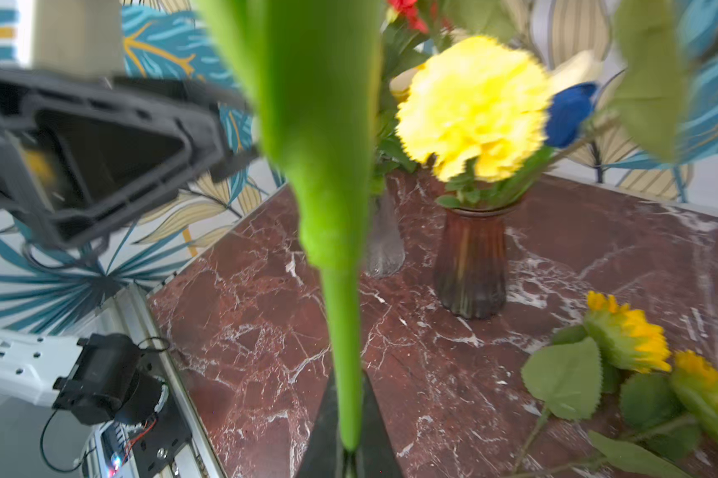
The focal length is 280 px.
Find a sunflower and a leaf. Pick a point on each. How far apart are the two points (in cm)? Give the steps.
Sunflower: pixel (631, 340), depth: about 30.8 cm
Leaf: pixel (561, 372), depth: about 31.6 cm
Gap across the image: about 7.9 cm
Depth gap = 31.6 - 30.8 = 0.8 cm
Total distance = sqrt(gap across the image^2 + depth gap^2) = sqrt(7.9^2 + 0.8^2) = 7.9 cm
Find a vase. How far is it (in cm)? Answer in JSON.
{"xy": [385, 243], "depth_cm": 46.4}
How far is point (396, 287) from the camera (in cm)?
48.6
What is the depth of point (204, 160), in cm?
11.2
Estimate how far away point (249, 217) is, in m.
0.728
